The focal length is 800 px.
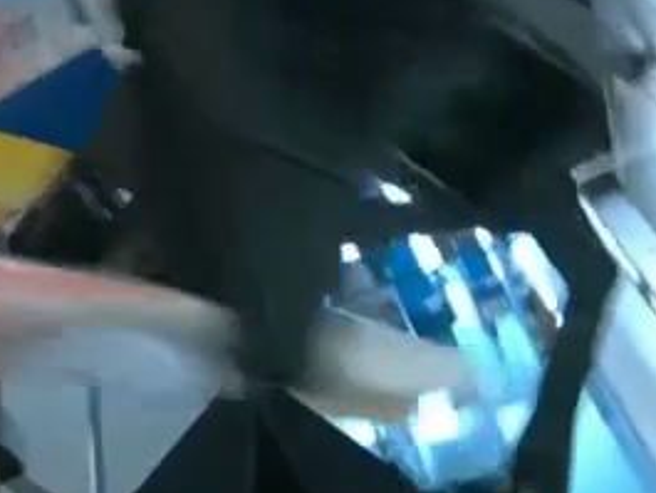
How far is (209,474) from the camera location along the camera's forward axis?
7.6 cm

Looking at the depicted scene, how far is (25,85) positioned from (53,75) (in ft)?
0.05

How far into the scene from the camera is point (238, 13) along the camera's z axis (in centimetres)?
13.2

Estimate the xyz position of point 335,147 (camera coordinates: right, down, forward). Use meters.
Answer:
(0.000, -0.016, 0.132)

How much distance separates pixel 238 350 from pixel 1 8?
392mm

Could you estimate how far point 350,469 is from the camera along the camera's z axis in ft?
0.26

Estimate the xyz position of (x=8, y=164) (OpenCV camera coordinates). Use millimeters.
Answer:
(-182, -47, 435)

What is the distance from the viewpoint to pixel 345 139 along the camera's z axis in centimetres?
13.3

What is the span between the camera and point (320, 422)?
3.65 inches

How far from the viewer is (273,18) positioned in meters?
0.14

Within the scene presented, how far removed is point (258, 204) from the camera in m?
0.12

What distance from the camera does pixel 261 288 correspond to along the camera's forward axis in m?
0.12

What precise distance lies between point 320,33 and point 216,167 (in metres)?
0.04

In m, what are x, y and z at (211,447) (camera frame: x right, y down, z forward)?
(-0.012, 0.021, 0.083)

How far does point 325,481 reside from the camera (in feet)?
0.25
